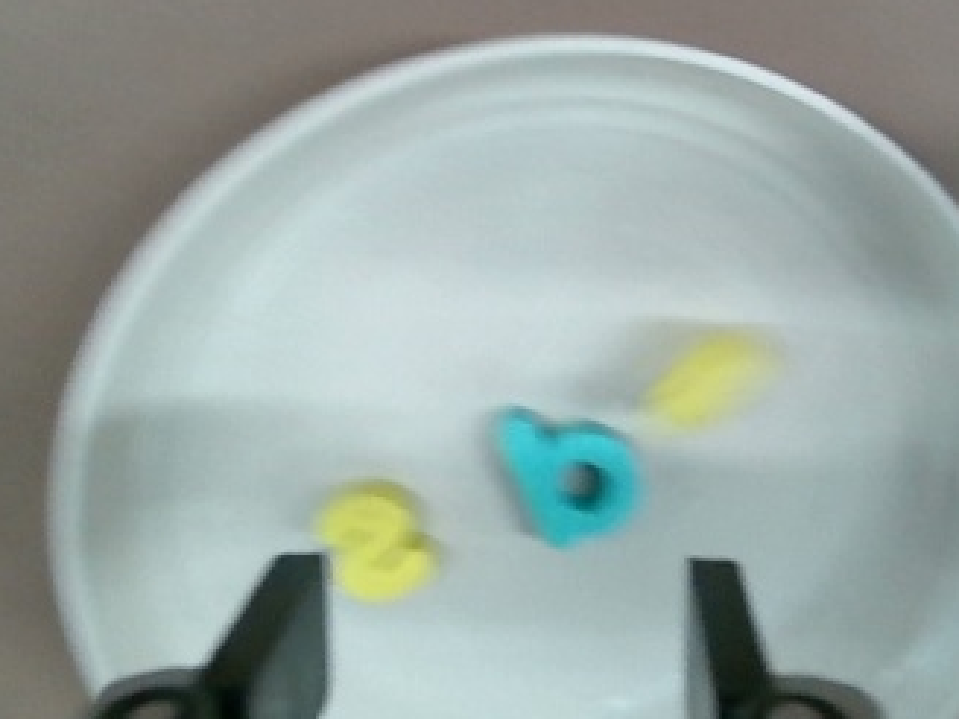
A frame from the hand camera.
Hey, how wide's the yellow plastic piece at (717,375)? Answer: 1.8 centimeters
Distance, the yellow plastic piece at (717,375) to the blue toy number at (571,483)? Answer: 3.9 centimeters
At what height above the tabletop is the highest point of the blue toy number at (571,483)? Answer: 1.5 centimeters
